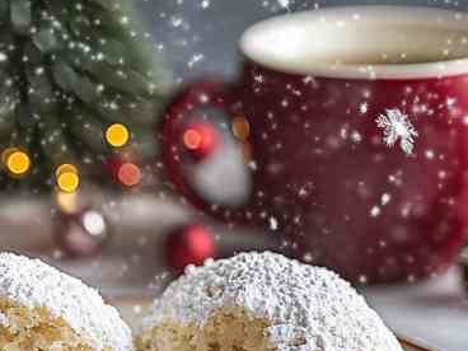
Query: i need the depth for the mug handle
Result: about 61.8 centimetres
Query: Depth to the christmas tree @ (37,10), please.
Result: about 63.4 centimetres
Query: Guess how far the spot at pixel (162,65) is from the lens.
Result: about 65.3 centimetres
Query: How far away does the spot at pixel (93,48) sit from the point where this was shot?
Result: about 64.0 centimetres
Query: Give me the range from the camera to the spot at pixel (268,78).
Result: about 59.1 centimetres
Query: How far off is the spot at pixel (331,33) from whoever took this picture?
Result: about 61.9 centimetres
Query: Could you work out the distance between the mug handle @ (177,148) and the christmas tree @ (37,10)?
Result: about 6.1 centimetres
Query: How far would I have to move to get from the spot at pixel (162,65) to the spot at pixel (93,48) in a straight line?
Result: about 2.5 centimetres
